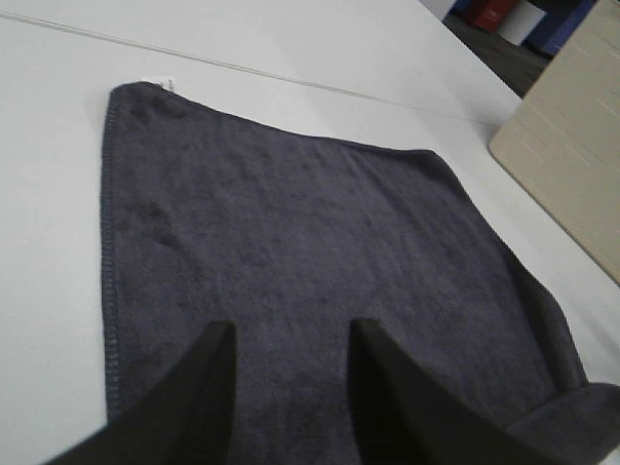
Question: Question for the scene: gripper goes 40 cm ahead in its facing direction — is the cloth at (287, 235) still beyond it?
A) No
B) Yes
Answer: A) No

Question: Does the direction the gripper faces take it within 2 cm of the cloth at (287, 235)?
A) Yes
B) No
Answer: B) No

